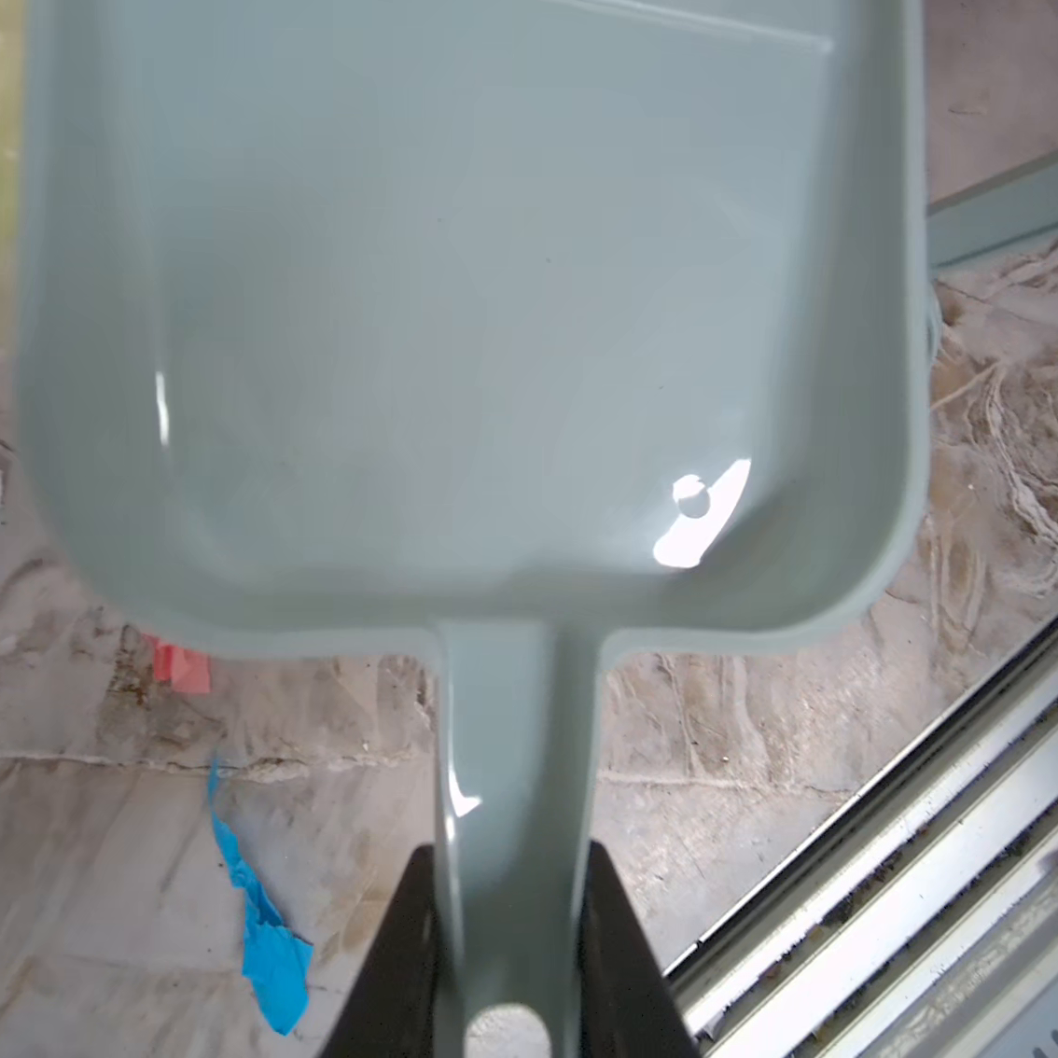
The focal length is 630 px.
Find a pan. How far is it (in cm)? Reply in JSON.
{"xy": [468, 277], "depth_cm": 10.1}
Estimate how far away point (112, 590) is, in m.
0.072
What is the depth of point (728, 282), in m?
0.106
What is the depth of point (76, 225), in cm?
8.1
